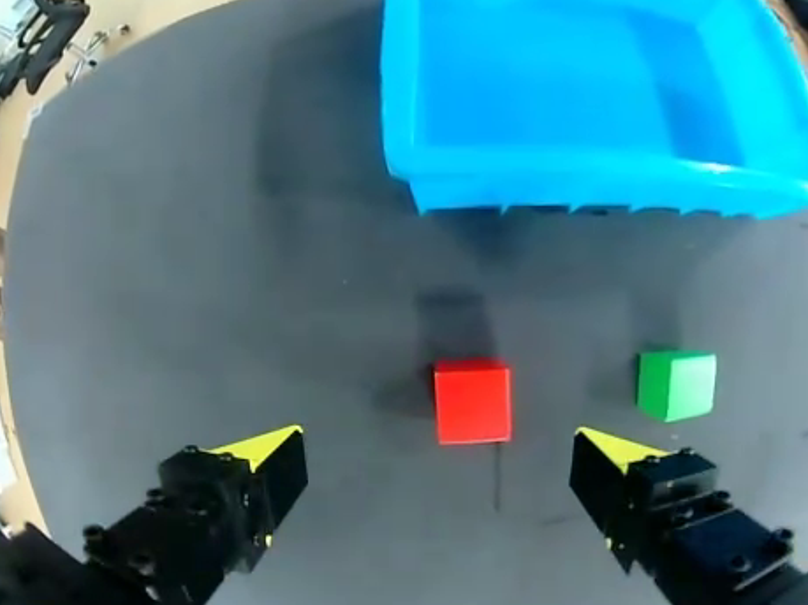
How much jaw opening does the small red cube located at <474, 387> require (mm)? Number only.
28

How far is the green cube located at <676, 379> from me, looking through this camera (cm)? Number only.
13.7

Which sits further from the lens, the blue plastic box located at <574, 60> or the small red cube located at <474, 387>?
blue plastic box

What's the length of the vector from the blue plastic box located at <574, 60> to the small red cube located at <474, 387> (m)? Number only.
0.180

